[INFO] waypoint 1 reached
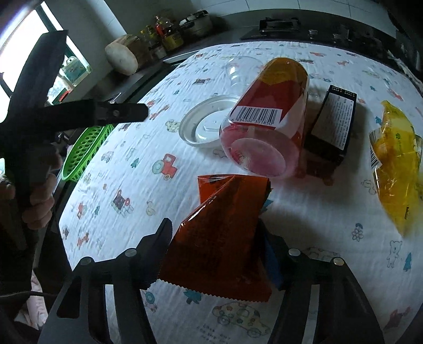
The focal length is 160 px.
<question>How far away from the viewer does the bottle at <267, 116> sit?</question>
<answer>3.9 inches.</answer>
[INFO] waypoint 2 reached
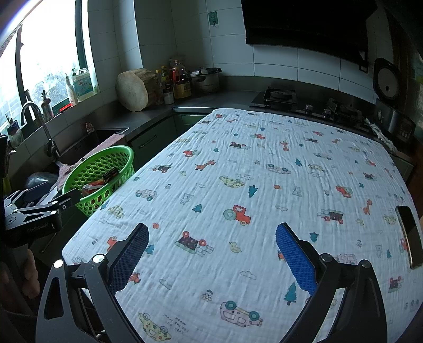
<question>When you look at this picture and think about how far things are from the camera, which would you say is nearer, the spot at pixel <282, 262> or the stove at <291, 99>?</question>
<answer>The spot at pixel <282, 262>.</answer>
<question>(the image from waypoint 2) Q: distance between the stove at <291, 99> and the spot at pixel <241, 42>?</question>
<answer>23.3 inches.</answer>
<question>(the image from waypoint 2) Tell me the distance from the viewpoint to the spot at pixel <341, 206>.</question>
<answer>9.2 inches.</answer>
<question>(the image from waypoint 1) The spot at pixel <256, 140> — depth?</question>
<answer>4.2 inches.</answer>
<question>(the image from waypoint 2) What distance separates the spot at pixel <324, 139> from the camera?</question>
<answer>16.7 inches.</answer>
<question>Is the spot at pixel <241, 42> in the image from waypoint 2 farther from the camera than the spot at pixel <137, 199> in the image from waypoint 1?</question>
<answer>Yes.</answer>
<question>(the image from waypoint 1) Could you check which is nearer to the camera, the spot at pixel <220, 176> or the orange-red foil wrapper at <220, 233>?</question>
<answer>The orange-red foil wrapper at <220, 233>.</answer>
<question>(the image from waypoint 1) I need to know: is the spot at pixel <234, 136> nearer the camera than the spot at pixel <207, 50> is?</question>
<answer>Yes.</answer>
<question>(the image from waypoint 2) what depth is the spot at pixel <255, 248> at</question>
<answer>8.3 inches.</answer>
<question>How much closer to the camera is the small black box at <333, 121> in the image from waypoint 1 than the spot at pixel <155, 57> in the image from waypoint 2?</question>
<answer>30.3 inches.</answer>
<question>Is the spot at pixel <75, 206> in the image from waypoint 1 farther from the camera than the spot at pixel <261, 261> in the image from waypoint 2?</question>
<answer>Yes.</answer>
